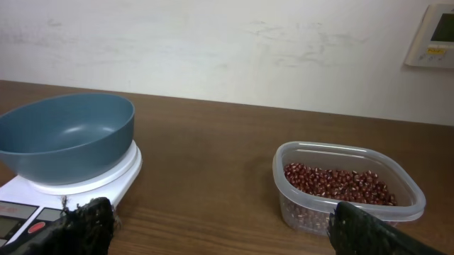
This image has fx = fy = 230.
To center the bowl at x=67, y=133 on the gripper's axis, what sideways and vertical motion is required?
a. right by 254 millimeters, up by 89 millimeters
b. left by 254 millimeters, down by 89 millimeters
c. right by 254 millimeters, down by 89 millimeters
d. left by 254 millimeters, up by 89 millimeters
b. left by 254 millimeters, down by 89 millimeters
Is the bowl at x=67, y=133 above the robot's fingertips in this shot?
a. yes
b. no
a. yes
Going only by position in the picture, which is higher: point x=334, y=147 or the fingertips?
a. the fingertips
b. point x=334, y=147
b. point x=334, y=147
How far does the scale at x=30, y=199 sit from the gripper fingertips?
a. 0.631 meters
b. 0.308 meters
b. 0.308 meters
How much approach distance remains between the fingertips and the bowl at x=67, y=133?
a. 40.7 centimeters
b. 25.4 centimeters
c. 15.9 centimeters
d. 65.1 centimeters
b. 25.4 centimeters
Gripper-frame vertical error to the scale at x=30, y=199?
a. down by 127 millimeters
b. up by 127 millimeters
a. down by 127 millimeters
